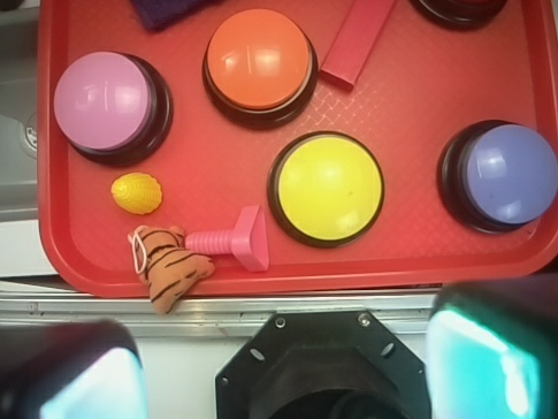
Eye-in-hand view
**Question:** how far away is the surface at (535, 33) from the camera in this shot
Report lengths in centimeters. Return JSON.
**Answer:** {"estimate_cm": 28.8}

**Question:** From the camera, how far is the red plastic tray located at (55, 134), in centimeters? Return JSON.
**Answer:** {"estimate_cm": 29.6}

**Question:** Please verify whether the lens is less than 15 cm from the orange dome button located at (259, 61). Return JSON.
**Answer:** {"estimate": false}

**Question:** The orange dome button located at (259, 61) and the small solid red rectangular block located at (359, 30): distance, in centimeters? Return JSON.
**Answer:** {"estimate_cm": 8.5}

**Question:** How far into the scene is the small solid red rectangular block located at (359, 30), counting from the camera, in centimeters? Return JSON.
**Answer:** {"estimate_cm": 29.0}

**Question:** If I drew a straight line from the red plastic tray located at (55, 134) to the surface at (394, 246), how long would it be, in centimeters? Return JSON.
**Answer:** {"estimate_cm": 28.1}

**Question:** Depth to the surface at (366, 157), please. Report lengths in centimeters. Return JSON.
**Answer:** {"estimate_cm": 27.6}

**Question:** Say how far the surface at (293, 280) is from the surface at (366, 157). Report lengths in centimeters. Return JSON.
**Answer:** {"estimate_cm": 10.6}

